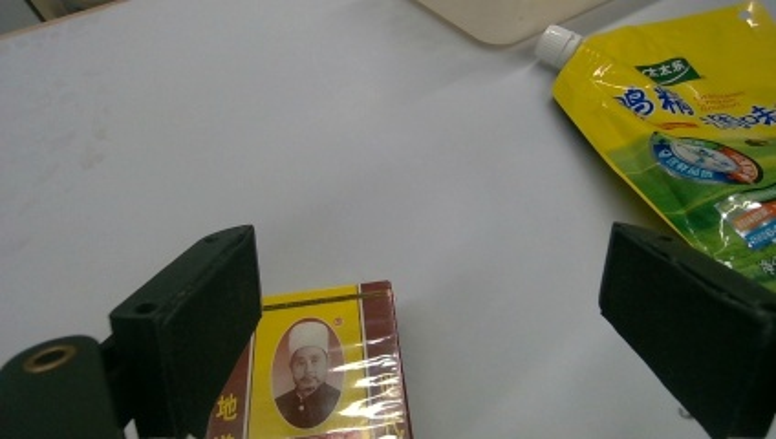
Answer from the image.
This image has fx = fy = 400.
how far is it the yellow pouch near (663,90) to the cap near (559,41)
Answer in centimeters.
6.2 centimeters.

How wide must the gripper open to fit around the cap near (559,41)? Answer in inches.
0.8 inches.

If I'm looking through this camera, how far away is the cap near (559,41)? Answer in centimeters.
22.7 centimeters.

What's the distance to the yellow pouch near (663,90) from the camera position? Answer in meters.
0.212 meters.

